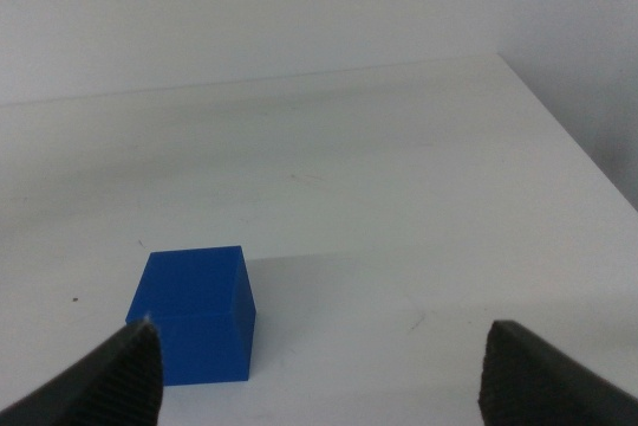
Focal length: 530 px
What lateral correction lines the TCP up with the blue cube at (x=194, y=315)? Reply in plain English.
Probably 5.3 cm to the left.
